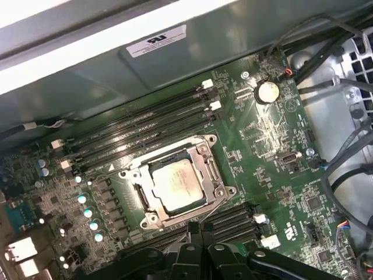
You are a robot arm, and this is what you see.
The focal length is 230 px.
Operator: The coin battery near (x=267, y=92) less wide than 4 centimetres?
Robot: yes
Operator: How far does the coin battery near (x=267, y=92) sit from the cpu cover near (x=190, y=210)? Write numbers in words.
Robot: fourteen centimetres
